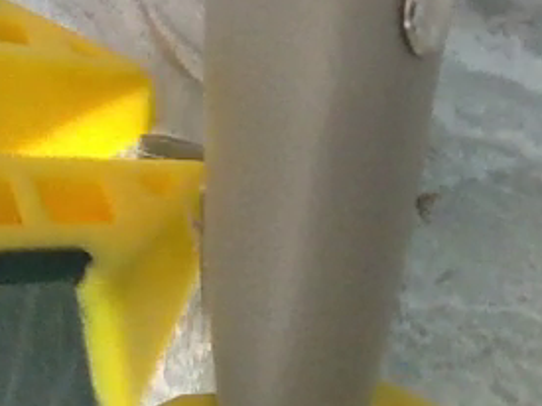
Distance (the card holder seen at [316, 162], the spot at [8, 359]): 53 mm
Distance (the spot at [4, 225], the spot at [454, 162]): 65 mm
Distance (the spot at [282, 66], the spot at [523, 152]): 63 mm
